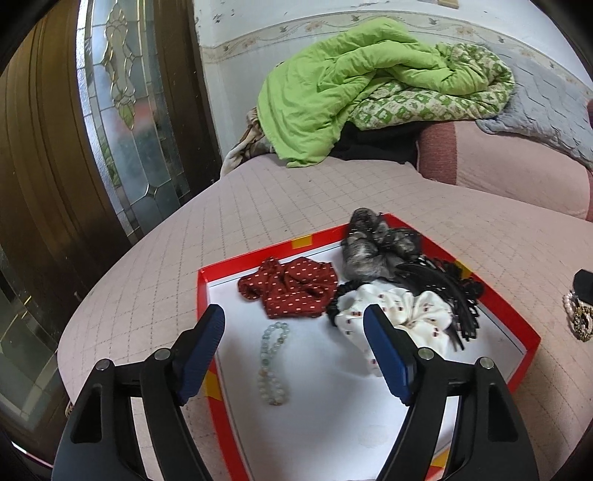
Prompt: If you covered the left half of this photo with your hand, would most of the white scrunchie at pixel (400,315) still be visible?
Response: Yes.

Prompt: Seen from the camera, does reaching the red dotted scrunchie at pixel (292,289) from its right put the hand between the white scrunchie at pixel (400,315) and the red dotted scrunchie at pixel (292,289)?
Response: Yes.

